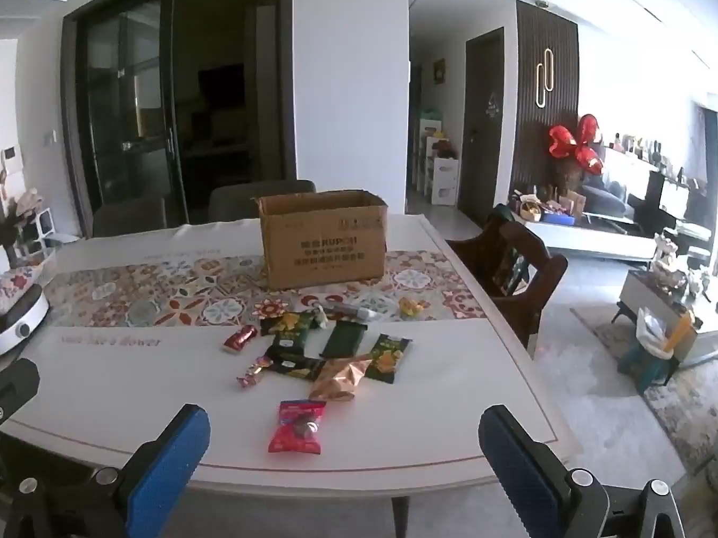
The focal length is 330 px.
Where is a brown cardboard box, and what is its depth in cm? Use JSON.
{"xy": [317, 236], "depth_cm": 57.1}
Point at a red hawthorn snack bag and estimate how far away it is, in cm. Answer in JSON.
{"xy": [299, 419], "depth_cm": 34.8}
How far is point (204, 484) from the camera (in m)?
0.29
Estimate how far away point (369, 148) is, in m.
1.58
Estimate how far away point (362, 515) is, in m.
0.87
